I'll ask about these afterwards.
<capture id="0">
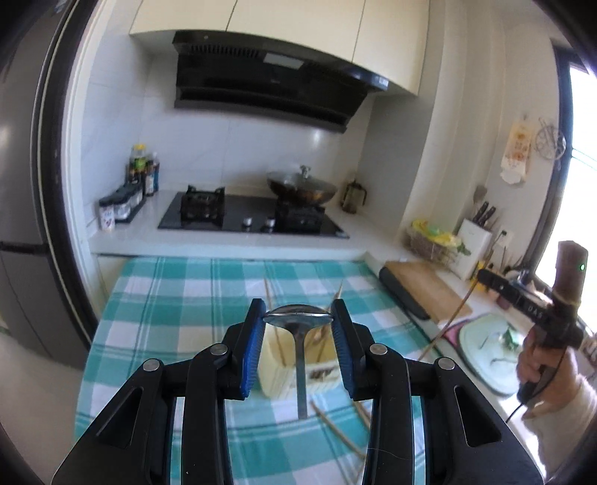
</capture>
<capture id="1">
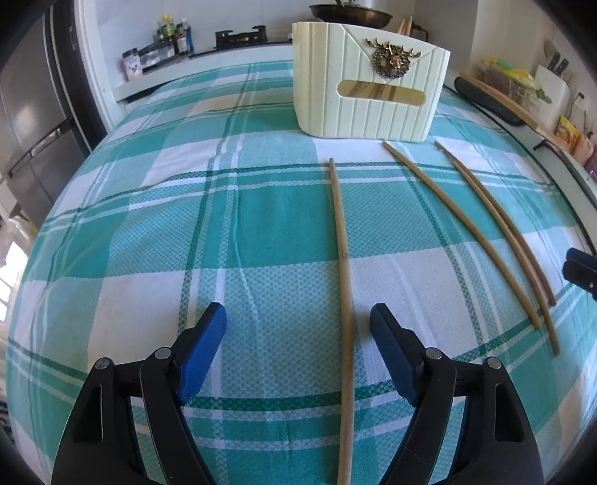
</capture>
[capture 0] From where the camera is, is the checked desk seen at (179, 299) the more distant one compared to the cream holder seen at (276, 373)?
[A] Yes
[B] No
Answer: A
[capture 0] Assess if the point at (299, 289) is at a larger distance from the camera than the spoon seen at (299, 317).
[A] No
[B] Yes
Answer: B
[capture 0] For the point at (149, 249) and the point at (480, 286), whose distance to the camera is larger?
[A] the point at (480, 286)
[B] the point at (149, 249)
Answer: A
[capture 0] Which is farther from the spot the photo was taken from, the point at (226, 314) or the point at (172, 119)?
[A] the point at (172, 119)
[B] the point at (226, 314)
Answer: A
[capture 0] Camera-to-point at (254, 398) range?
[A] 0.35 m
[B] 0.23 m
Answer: A
